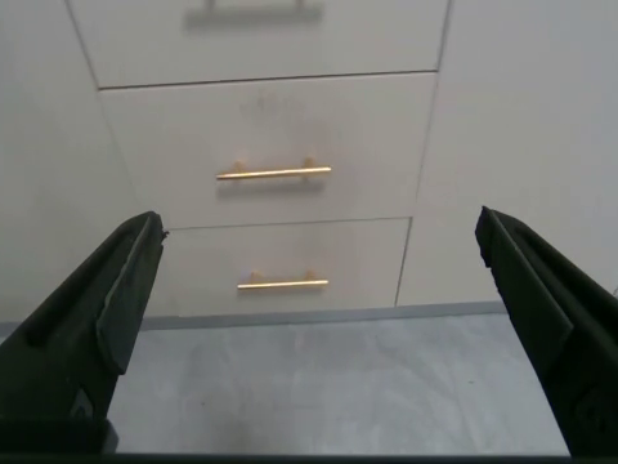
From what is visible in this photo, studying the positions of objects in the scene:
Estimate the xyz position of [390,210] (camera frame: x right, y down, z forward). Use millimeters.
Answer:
(122, -32, 635)

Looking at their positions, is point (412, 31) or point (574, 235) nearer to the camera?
point (412, 31)

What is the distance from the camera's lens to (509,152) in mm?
575

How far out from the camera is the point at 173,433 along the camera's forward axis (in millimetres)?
697

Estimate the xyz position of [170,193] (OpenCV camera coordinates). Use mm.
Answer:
(-196, -54, 588)

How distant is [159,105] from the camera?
0.49 metres

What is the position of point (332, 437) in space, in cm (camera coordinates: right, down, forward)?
(3.8, 33.3, 68.3)

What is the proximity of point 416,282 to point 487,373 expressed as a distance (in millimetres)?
193

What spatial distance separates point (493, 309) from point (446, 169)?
365 millimetres

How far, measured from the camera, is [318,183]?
59.2cm

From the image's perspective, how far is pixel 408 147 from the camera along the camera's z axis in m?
0.56

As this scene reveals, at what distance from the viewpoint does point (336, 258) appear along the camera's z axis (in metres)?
0.70

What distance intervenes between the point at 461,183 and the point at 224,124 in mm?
340

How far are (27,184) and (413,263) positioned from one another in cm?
60.0

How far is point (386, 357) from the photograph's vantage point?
76.3 centimetres

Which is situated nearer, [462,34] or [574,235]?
[462,34]

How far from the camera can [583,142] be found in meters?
0.57

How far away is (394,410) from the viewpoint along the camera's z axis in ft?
2.31

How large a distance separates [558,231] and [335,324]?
0.41 metres

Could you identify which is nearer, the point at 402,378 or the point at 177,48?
the point at 177,48

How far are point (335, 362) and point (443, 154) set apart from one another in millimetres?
411
